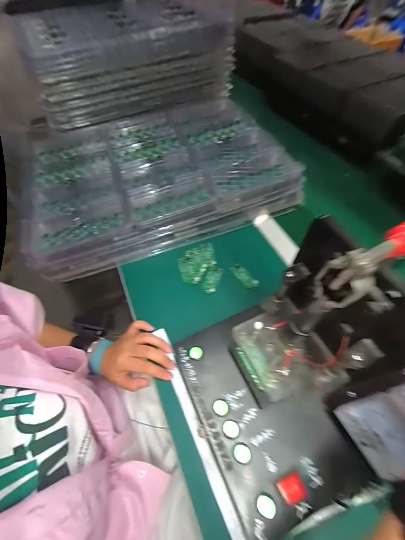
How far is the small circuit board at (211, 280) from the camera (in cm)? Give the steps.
Endpoints: (217, 267), (208, 293)
True size ~ 5.3 cm
Size in the image = sqrt((217 - 208)**2 + (293 - 267)**2) = 28 px
Focal length ~ 240 px
Depth = focal length * true size / size in the image = 240 * 5.3 / 28 = 45.4 cm
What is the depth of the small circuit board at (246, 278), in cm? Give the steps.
Endpoints: (233, 266), (255, 288)
True size ~ 5.8 cm
Size in the image = sqrt((255 - 233)**2 + (288 - 266)**2) = 31 px
Depth = focal length * true size / size in the image = 240 * 5.8 / 31 = 44.9 cm
